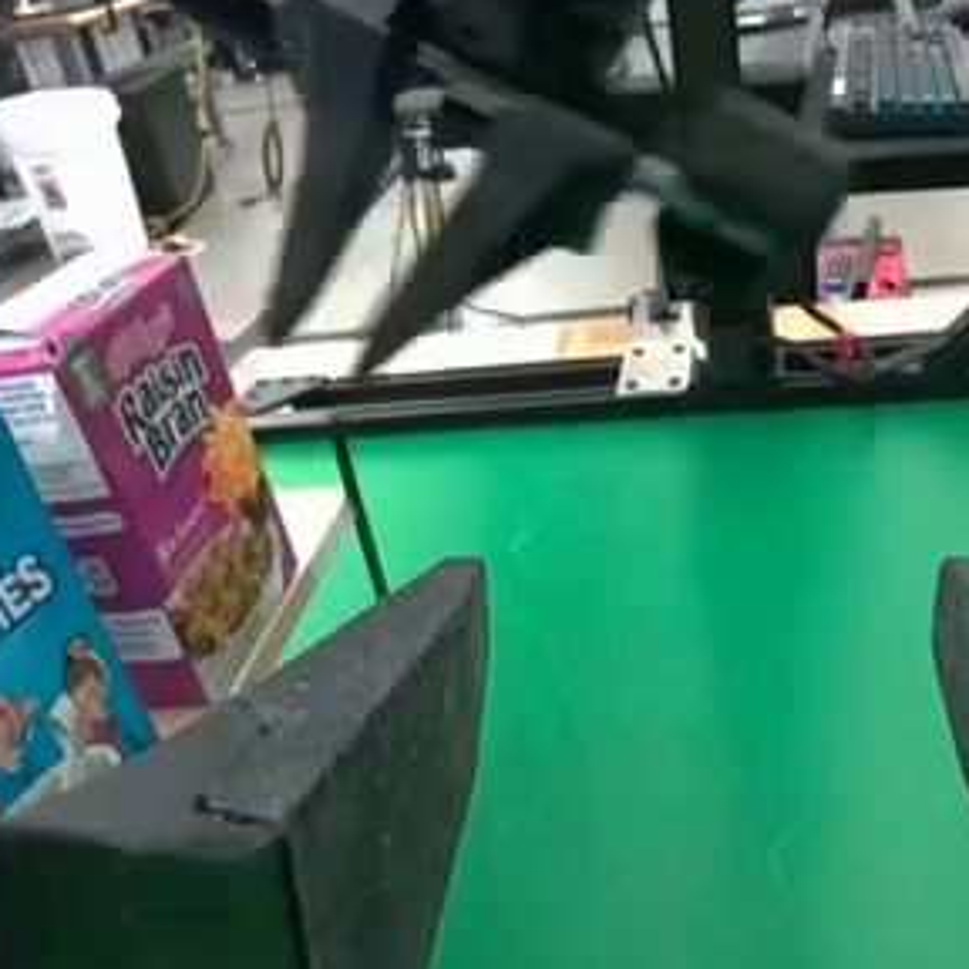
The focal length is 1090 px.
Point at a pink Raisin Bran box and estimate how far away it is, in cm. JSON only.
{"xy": [92, 358], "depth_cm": 28.5}
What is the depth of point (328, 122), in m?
0.25
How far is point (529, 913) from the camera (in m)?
0.42
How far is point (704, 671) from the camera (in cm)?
53.2
